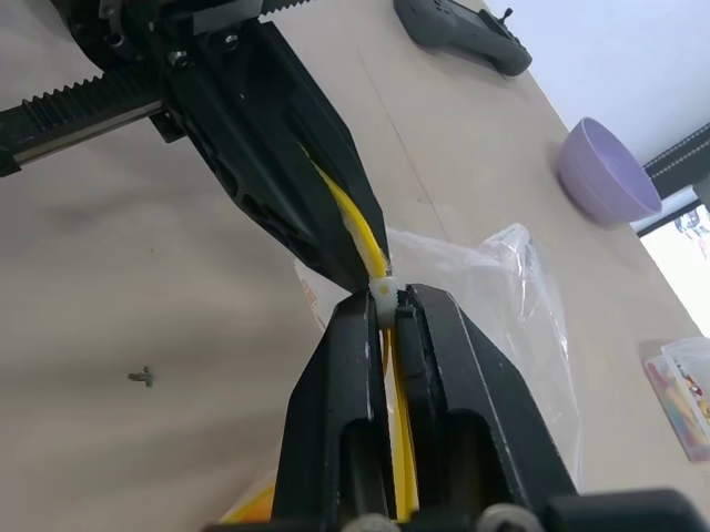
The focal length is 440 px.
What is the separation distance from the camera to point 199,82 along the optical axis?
0.110 metres

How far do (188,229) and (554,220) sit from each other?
0.368 meters

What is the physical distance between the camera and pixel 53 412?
12.9 cm

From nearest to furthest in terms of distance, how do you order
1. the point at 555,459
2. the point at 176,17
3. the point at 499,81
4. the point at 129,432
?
the point at 555,459
the point at 176,17
the point at 129,432
the point at 499,81

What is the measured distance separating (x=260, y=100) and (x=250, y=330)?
99 millimetres

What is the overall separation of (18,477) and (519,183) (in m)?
0.427

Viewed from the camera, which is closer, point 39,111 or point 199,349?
point 39,111

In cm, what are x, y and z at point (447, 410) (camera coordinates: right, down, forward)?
(1.4, 2.0, 6.1)

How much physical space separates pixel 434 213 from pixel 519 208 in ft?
0.440

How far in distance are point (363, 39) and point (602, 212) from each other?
28.9cm

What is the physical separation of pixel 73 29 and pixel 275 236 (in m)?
0.077

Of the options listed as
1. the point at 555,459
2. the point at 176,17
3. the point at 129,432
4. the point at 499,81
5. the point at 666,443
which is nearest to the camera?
the point at 555,459

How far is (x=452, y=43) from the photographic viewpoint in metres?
0.457

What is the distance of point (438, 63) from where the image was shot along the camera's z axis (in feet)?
1.494

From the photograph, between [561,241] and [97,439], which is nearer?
[97,439]

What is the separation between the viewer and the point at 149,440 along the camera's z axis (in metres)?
0.141

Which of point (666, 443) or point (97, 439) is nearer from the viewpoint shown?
point (97, 439)

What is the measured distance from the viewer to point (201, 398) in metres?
0.157

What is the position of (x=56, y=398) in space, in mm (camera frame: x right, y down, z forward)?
(-90, 40, 131)

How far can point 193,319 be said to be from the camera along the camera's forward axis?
6.66 inches

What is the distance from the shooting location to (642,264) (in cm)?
52.5

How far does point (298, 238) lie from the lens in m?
0.114

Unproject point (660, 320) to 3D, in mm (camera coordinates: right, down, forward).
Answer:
(334, 58, 464)
